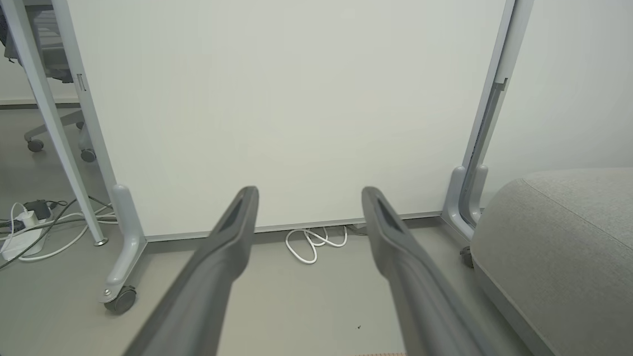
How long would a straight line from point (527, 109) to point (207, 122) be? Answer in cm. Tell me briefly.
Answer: Approximately 88.6 centimetres.
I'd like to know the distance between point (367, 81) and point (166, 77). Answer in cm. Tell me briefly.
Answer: ~45.8 centimetres
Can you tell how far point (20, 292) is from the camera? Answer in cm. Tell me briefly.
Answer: It's about 66.6 centimetres away.
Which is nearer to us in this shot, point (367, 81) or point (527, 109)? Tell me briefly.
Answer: I'd say point (367, 81).
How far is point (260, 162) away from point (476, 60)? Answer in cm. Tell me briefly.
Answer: Around 61.7 centimetres, point to point.
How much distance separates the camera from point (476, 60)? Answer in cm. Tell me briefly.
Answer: It's about 68.3 centimetres away.
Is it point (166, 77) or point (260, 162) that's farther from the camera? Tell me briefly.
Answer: Point (260, 162) is further away.
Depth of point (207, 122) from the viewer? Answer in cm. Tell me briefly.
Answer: 64.5 centimetres, roughly.
